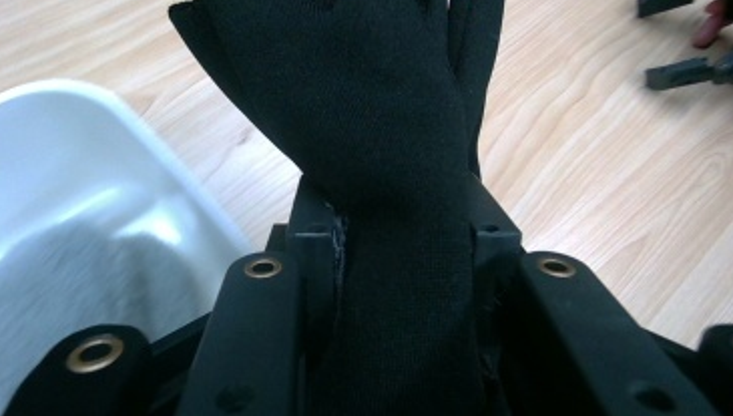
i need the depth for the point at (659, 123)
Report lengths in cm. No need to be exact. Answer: 36
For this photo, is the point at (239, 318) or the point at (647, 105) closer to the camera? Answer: point at (239, 318)
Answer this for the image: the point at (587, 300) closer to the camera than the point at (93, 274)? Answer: Yep.
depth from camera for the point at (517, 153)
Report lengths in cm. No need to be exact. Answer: 33
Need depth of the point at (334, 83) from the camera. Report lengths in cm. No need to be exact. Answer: 9
